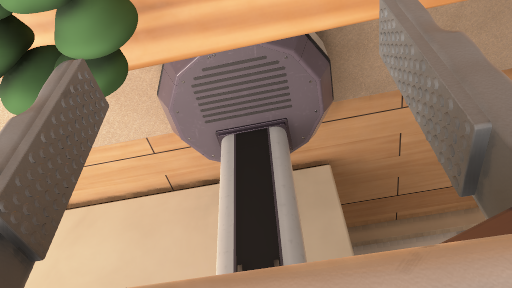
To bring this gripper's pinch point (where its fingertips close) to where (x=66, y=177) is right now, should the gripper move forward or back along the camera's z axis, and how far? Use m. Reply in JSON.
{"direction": "back", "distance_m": 0.024}

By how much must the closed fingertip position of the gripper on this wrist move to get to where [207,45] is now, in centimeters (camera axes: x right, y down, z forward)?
(-5.4, -9.6, 36.5)

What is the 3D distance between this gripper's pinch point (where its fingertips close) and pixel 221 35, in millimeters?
374

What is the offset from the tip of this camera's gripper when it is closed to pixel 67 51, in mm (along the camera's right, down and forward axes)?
(-138, -40, 163)

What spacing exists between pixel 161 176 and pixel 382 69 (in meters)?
0.998

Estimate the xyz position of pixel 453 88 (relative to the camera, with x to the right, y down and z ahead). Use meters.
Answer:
(0.044, -0.012, 0.087)

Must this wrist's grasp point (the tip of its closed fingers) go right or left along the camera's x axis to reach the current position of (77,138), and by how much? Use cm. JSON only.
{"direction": "left", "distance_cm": 4.9}

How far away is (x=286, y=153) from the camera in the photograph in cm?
111.9

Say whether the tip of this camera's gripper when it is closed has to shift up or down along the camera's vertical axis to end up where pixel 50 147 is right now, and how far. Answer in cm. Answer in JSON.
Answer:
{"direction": "down", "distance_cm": 3.3}

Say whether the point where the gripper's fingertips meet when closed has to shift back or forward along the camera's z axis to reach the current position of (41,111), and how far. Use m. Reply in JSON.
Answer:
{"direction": "back", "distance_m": 0.025}

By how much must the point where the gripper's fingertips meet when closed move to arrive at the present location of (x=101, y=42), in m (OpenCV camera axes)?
(-0.110, -0.046, 0.159)

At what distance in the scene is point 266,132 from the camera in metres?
1.186

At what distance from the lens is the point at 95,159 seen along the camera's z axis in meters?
1.622

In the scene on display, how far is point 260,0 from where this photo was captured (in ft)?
1.550

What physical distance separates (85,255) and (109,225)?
0.146 metres

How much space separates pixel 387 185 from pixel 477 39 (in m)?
0.741

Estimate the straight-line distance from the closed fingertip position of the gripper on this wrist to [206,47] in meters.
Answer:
0.383

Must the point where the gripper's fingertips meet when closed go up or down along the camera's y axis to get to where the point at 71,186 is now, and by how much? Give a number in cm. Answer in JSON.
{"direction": "down", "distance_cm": 4.5}

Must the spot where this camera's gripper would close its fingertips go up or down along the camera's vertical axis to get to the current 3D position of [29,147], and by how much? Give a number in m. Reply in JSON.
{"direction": "down", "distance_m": 0.033}

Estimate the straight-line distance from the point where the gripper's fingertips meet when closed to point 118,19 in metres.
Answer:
0.207
